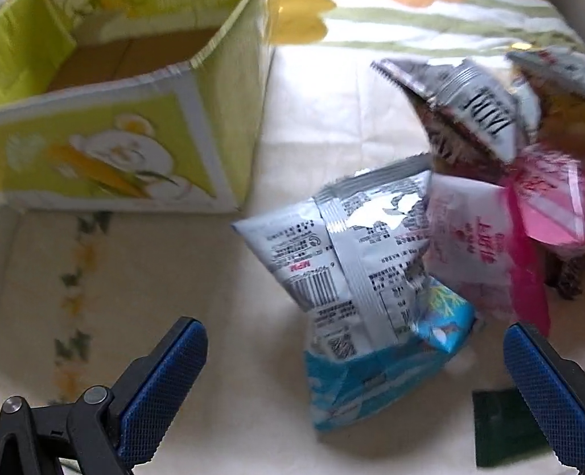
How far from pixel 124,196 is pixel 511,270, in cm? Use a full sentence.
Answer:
The real-world distance between pixel 511,270 and pixel 124,196 is approximately 24.0 centimeters.
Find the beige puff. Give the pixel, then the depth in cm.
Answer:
I can't find the beige puff in this picture.
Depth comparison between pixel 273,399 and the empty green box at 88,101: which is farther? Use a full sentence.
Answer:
Between pixel 273,399 and the empty green box at 88,101, the object deeper in the scene is pixel 273,399.
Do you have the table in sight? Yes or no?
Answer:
Yes
